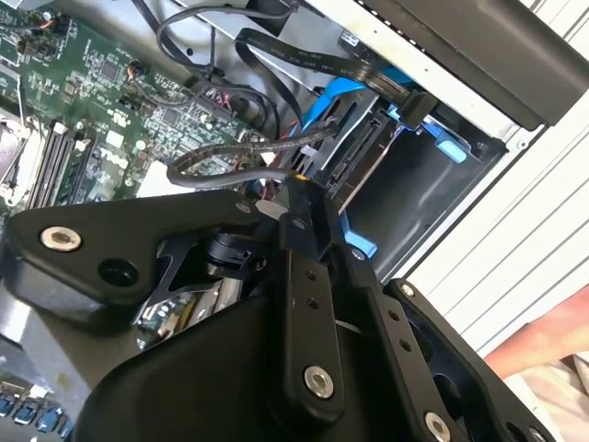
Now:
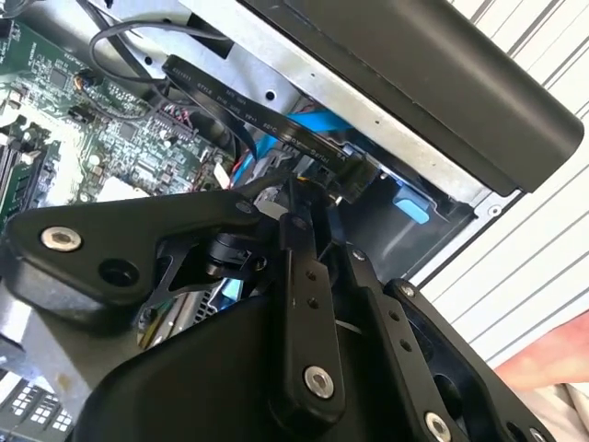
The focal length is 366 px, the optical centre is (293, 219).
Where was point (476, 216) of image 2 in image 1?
[507, 150]
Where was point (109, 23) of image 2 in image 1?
[156, 19]
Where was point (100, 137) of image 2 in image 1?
[145, 124]
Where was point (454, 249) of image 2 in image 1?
[488, 182]
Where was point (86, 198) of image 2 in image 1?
[130, 183]
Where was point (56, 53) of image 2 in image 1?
[108, 48]
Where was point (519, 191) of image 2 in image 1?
[543, 126]
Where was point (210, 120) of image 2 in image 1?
[245, 103]
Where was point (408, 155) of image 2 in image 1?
[451, 97]
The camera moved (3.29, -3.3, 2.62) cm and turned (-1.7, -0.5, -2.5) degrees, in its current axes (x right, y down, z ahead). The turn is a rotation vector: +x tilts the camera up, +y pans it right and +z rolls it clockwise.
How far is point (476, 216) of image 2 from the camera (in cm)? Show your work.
In image 1: (507, 150)
Lens distortion: small
Without the rotation = (507, 150) rotated by (1.7, 0.5, 2.5) degrees = (516, 148)
Parallax in y = 148 - 216 = -68 px
Pixels from centre = 148 - 219 = -71 px
Depth = (focal length * move down - pixels from centre * move ahead) / parallax = (366 * (-3.3) - (-71) * 2.62) / (-68) = (-1207.8 - (-186.02)) / (-68) = -1021.78 / (-68) = 15.0 cm
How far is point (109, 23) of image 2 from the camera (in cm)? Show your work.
In image 1: (156, 19)
Lens distortion: small
Without the rotation = (156, 19) rotated by (1.7, 0.5, 2.5) degrees = (167, -1)
Parallax in x = 167 - 109 = 58 px
Pixels from centre = 167 - 293 = -126 px
Depth = (focal length * move right - pixels from centre * move ahead) / parallax = (366 * 3.29 - (-126) * 2.62) / 58 = (1204.14 - (-330.12)) / 58 = 1534.26 / 58 = 26.5 cm
